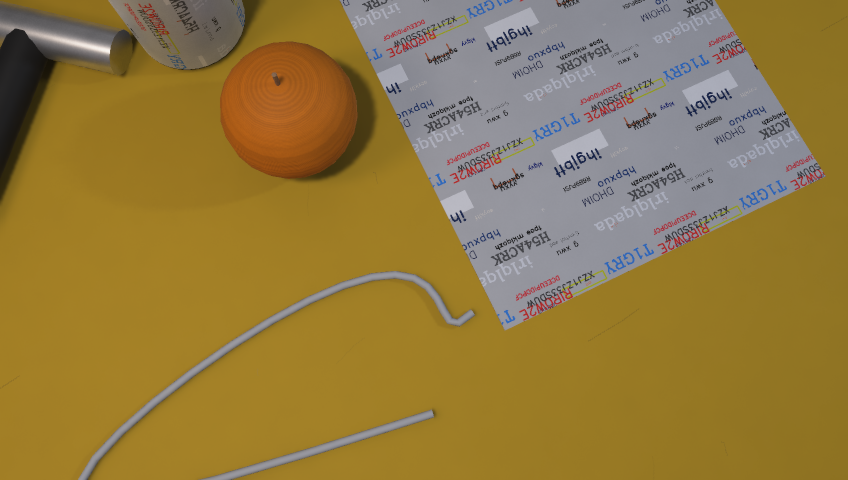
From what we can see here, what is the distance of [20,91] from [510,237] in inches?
11.52

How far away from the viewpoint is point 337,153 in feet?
1.345

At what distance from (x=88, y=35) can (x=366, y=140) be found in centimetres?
16.9

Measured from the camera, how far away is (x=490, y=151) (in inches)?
17.59

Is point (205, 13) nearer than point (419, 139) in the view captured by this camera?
Yes

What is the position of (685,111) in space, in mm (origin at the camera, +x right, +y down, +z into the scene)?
(156, -77, 453)

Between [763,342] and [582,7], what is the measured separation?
8.86 inches

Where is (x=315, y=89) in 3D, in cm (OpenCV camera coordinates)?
(-5.5, -7.7, 38.7)

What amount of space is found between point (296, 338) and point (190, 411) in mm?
68

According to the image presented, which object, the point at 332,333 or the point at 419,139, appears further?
the point at 419,139

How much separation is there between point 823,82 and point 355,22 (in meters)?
0.286

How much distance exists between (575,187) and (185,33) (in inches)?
9.26

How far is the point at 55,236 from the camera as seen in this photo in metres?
0.435

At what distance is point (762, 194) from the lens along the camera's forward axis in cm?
44.1

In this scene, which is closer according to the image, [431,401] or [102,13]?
[431,401]

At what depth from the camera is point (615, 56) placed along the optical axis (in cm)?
46.1

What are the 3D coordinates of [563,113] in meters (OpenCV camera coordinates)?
(0.083, -0.075, 0.453)

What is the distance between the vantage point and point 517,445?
40.7cm

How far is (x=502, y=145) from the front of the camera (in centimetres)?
44.8

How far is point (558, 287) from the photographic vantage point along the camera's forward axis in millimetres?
428

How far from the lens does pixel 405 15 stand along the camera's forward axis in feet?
1.535
